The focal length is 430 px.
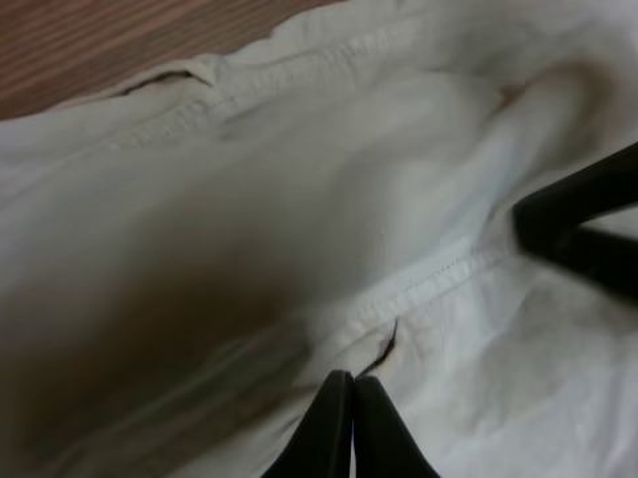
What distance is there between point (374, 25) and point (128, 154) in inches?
4.83

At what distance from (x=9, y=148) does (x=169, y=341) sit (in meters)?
0.09

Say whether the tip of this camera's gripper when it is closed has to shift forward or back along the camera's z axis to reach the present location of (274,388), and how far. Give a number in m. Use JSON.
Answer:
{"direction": "forward", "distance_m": 0.073}

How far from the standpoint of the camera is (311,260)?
0.18 metres

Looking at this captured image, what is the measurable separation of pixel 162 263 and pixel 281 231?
4.7 centimetres

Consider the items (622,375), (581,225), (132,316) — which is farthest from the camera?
(622,375)

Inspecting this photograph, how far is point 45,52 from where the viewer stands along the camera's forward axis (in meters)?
0.19

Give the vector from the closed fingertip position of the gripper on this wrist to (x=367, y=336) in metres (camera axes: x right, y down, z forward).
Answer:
(0.012, 0.005, 0.078)

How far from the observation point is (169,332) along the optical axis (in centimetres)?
16.8

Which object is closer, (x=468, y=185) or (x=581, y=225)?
(x=581, y=225)

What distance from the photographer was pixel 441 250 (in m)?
0.18

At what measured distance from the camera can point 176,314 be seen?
0.557 ft

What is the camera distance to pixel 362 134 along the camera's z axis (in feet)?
0.62

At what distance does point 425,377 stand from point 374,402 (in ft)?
0.35

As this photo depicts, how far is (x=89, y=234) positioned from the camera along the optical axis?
0.17 meters

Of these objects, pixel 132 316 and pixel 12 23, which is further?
pixel 12 23

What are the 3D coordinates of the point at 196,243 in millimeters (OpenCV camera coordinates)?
(-48, 2, 175)

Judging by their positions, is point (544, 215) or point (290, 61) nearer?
point (544, 215)

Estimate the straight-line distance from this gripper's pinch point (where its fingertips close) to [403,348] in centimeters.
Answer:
8.4

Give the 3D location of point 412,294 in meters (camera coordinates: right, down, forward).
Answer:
(0.039, 0.023, 0.178)

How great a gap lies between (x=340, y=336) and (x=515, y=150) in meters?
0.12

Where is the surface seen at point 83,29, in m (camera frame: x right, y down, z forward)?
(-0.101, -0.090, 0.195)

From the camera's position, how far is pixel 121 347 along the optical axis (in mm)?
166

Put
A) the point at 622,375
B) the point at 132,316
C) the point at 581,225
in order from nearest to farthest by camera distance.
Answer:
the point at 581,225, the point at 132,316, the point at 622,375

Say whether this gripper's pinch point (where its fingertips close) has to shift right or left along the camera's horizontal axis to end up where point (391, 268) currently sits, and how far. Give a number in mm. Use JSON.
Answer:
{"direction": "right", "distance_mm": 23}

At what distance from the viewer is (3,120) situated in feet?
0.62

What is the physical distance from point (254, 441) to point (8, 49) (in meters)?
0.19
